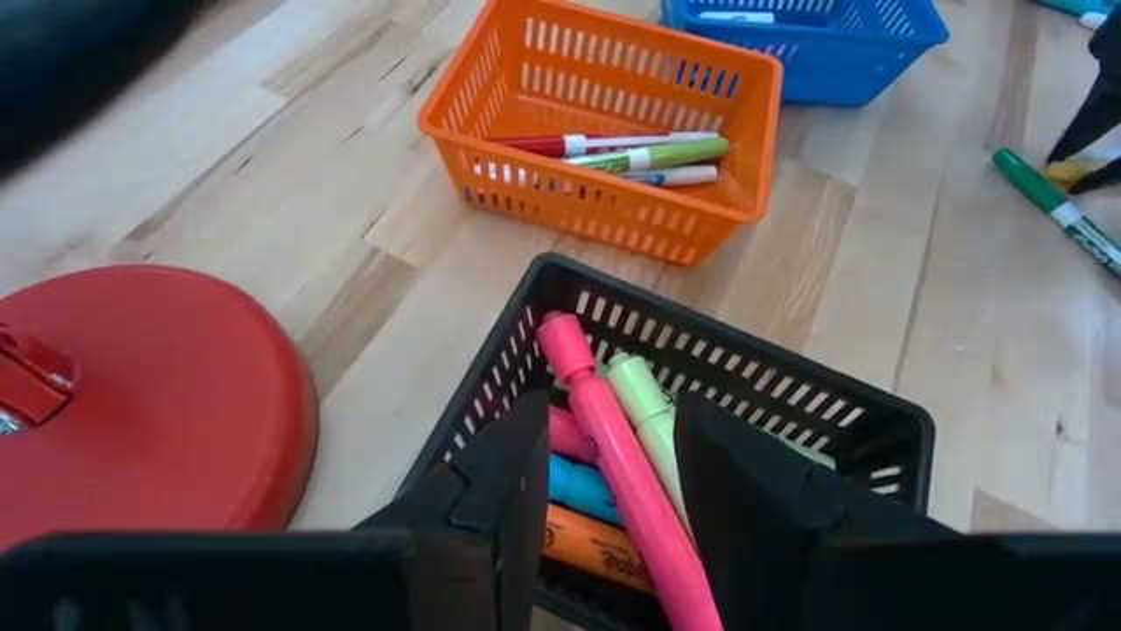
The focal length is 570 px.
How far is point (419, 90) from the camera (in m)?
0.33
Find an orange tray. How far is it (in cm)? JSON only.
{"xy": [566, 69], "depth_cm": 31.5}
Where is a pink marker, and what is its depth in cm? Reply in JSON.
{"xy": [566, 437], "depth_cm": 21.8}
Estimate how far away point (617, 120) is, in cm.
32.9
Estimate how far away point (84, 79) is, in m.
0.31
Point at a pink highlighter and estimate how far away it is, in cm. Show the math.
Pixel: (655, 531)
Edges: (608, 483), (648, 464)
Span in pixels = √((648 − 608)² + (483 − 464)²) = 44 px
Real span ≈ 1.5 cm
Depth = focal length × real span / span in pixels = 570 × 1.5 / 44 = 19.4 cm
